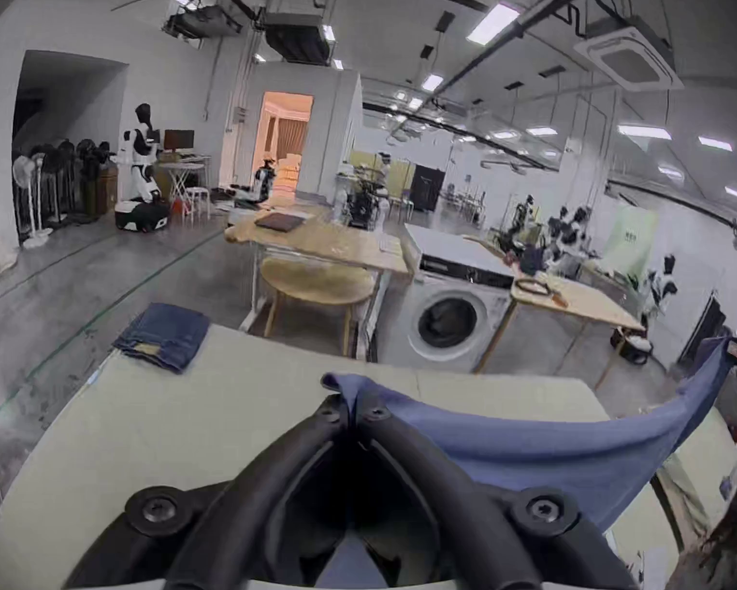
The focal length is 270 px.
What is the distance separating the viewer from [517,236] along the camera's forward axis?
244.71 inches

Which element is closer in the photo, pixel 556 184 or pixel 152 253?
pixel 152 253

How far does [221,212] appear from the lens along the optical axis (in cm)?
384.7

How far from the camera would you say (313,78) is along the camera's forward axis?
4586mm

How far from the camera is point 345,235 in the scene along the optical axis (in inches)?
65.85

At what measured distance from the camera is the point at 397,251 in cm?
160.9

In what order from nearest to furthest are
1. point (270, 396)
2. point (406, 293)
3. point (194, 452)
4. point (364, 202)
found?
point (194, 452)
point (270, 396)
point (406, 293)
point (364, 202)

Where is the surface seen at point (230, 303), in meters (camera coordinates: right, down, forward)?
(-1.058, 0.077, 1.942)

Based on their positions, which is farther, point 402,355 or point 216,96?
point 216,96

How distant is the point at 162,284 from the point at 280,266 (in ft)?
3.716

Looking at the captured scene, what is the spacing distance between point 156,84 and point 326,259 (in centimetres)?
486.9

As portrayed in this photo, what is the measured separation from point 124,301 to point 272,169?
2.385 meters

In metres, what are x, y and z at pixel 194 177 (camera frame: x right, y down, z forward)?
(-3.135, -2.100, 3.991)

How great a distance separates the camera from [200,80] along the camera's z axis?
3.665 m

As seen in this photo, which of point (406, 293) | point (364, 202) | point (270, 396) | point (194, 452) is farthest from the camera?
point (364, 202)

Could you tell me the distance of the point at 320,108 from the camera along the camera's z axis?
491.9cm

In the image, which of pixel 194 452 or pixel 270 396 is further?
pixel 270 396

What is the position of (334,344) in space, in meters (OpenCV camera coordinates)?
(-0.233, 0.340, 1.871)

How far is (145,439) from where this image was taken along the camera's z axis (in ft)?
1.468

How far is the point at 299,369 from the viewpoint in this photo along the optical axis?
0.856 m

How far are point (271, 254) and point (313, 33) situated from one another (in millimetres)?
4343

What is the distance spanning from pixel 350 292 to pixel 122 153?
10.385 feet

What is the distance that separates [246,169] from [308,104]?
6.784 feet
